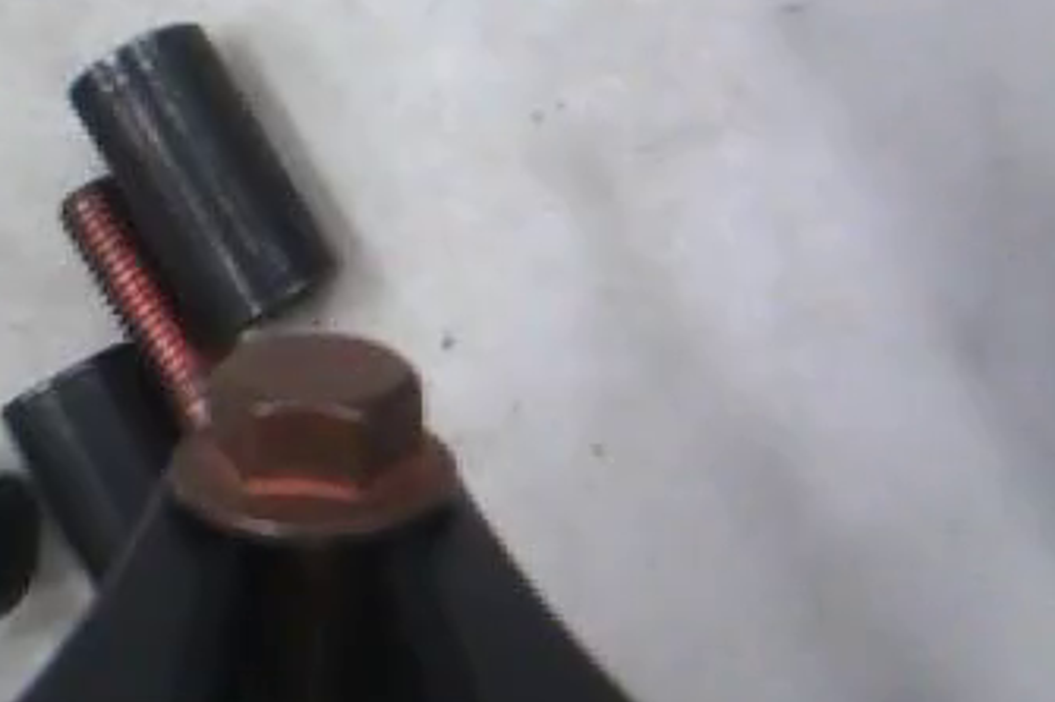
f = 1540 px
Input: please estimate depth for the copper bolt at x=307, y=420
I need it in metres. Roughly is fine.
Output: 0.10 m
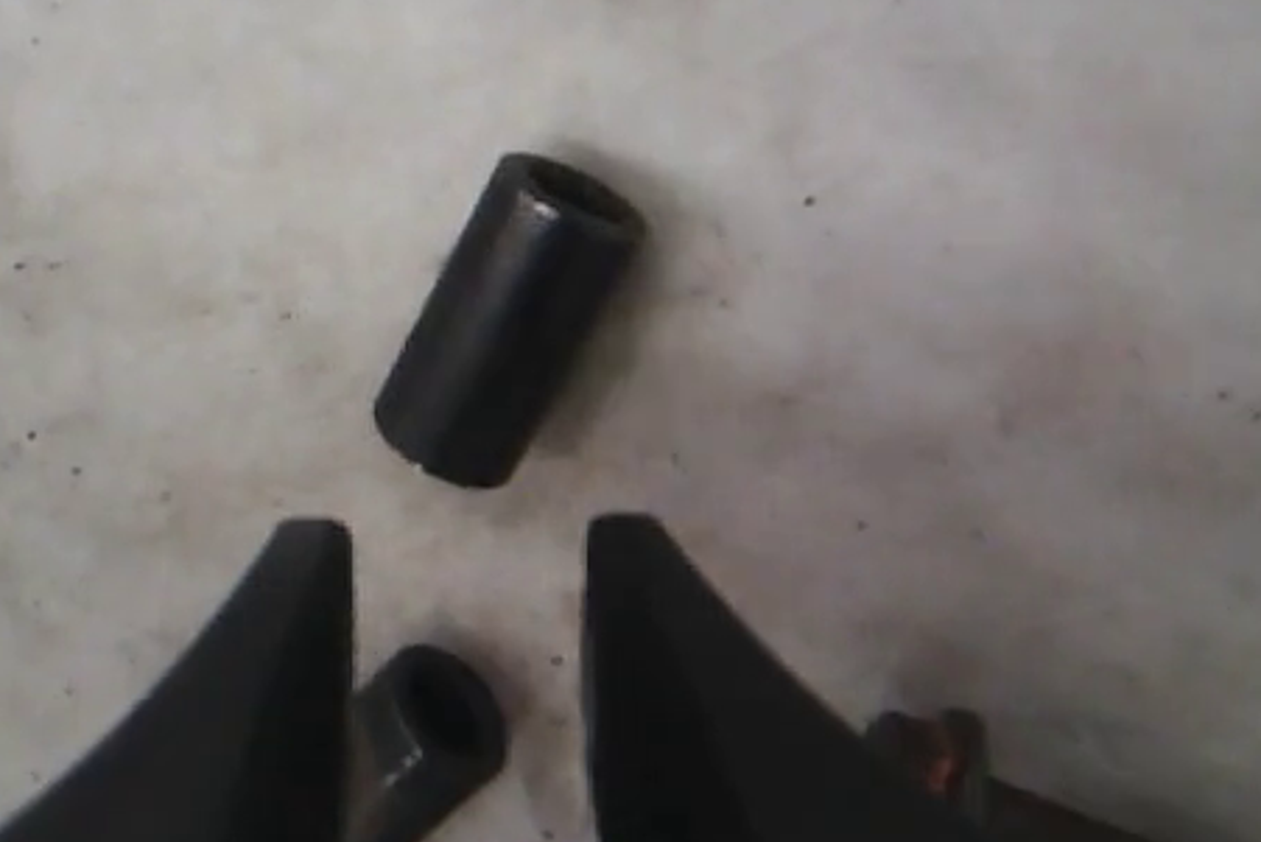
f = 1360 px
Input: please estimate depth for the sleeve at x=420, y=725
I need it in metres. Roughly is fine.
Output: 0.16 m
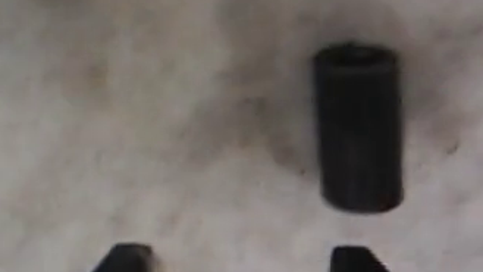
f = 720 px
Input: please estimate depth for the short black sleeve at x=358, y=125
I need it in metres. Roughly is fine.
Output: 0.15 m
